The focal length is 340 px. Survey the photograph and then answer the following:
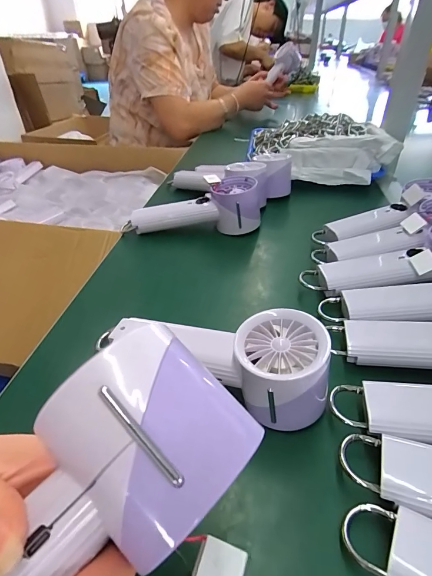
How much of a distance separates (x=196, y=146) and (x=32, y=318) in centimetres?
69.4

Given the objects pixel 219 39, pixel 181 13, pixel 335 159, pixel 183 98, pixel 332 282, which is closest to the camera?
pixel 332 282

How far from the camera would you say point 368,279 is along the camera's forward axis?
13.56 inches

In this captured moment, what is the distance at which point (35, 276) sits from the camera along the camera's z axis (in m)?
0.528

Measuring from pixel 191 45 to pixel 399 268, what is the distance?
1094 mm

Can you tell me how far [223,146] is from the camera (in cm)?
94.0

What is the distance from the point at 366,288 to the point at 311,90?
5.436 feet

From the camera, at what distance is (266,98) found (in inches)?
43.18

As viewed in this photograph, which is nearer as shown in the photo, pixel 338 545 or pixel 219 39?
pixel 338 545

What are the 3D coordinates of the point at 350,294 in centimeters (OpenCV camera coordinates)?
(12.9, 0.6, 32.9)

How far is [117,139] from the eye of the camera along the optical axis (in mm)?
1174

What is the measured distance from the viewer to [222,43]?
6.276ft

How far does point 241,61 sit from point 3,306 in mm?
1959

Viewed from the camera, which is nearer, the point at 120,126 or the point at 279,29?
the point at 120,126

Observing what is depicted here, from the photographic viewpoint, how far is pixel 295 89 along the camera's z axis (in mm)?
1666

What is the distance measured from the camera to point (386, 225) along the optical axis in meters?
0.418

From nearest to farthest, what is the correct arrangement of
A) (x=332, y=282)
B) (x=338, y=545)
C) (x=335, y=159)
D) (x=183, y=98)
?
(x=338, y=545)
(x=332, y=282)
(x=335, y=159)
(x=183, y=98)

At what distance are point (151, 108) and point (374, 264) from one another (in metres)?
0.923

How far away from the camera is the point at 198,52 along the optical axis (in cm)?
110.7

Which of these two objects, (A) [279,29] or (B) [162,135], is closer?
(B) [162,135]

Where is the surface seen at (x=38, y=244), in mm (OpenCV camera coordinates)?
(-272, -67, 526)

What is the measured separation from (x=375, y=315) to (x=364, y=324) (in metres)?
0.017

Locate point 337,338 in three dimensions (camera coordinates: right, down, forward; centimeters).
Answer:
(10.9, 4.6, 30.8)
